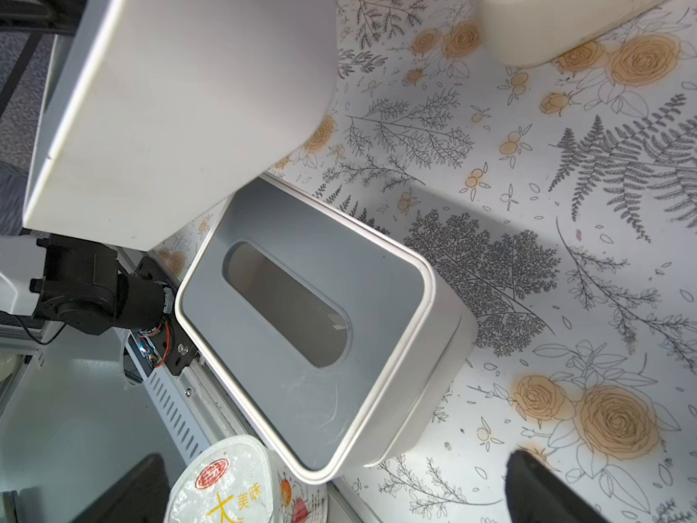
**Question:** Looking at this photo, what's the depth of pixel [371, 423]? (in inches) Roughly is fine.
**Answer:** 7 in.

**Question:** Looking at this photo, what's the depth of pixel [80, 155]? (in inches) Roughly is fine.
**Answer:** 5 in.

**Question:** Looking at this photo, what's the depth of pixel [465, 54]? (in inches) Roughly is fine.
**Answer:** 13 in.

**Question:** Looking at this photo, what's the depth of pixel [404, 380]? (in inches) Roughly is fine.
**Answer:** 7 in.

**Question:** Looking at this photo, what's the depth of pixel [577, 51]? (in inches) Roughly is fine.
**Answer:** 11 in.

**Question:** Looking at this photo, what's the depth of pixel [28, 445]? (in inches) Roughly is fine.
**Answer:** 22 in.

